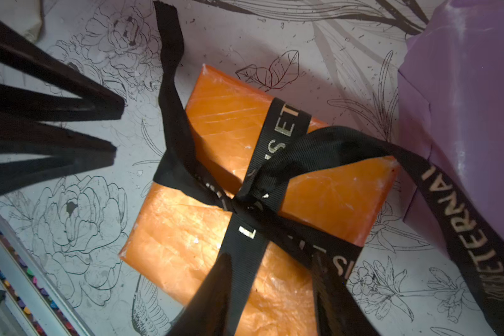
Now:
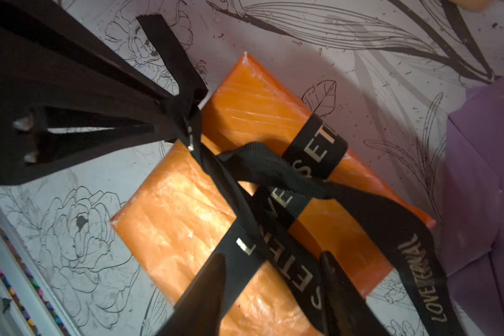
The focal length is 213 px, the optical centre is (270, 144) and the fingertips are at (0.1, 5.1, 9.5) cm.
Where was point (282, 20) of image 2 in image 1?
[246, 1]
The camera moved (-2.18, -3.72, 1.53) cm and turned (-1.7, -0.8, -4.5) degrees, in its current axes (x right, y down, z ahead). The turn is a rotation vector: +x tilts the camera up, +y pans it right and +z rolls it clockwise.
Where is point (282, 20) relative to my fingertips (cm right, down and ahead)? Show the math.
Match in image 1: (246, 1)
Lens distortion: small, but non-square pixels can throw off triangulation
Depth: about 20.7 cm
Right of the camera: about 1.1 cm
Down from the camera: about -11.3 cm
Offset = (right, down, depth) - fingertips = (1.1, -11.3, 20.7) - (0.1, 5.1, 9.5) = (1.0, -16.4, 11.2) cm
Would closing now pinch that exact spot? no
